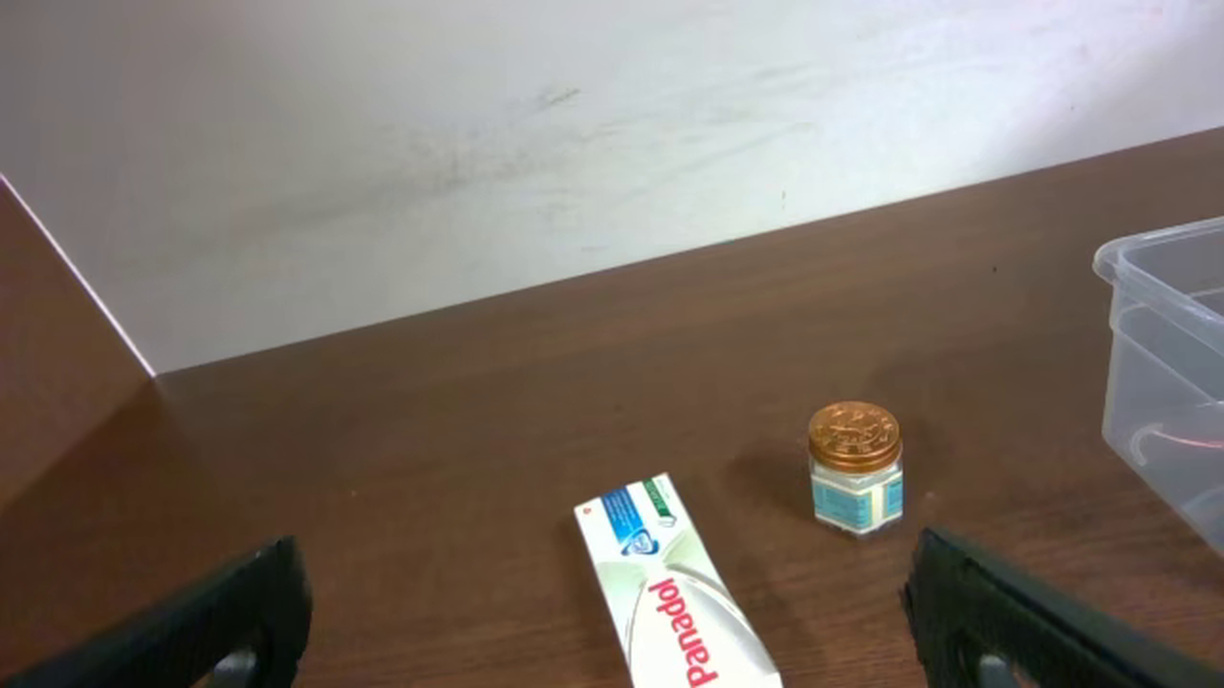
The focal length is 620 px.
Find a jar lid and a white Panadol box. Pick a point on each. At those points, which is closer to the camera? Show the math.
Jar lid: at (852, 429), depth ≈ 27.8 cm
White Panadol box: at (691, 643), depth ≈ 23.4 cm
Comparison: 23.4 < 27.8
Closer to the camera: white Panadol box
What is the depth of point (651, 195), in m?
0.603
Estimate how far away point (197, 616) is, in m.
0.070
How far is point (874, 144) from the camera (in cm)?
57.9
